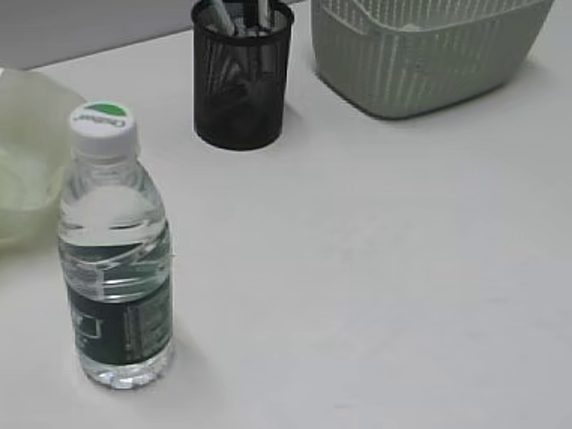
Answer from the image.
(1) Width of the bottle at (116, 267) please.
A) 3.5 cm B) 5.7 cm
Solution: B
